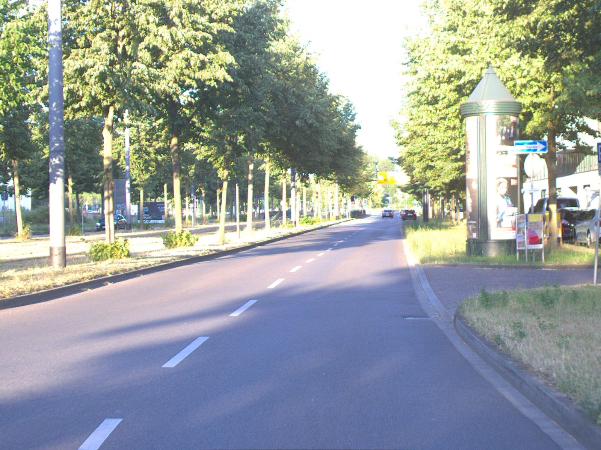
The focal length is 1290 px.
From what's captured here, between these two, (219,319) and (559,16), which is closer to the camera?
(219,319)

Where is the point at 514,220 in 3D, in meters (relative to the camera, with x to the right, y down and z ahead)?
(5.94, -0.12, 35.73)

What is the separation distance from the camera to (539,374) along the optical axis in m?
10.6

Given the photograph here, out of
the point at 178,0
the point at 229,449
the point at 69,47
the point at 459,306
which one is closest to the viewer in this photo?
the point at 229,449

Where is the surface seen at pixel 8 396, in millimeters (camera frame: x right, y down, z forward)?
(-2311, 1354, 10181)

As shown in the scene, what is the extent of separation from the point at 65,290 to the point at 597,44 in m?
10.4

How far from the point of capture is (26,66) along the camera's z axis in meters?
22.9

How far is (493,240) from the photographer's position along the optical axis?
1411 inches

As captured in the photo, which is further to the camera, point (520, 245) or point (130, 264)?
point (520, 245)

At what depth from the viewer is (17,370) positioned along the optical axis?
38.5 ft

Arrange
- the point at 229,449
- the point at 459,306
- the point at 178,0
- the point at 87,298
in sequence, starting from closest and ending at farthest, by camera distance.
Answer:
the point at 229,449
the point at 459,306
the point at 87,298
the point at 178,0

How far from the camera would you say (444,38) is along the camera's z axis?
138 feet

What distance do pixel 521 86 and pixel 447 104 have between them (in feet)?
14.0

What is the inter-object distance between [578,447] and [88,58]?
2438 cm

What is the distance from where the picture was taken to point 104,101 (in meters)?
31.1

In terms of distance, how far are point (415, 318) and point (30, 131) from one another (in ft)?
150

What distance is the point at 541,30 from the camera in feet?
71.0

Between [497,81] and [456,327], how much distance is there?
20.4 meters

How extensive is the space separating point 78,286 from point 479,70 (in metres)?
19.5

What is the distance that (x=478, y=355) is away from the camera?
1347 centimetres

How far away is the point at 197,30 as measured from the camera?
31.2m

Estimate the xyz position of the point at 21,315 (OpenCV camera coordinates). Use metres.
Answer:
(-3.86, 1.25, 17.75)

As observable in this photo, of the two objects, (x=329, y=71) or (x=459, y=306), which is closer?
(x=459, y=306)
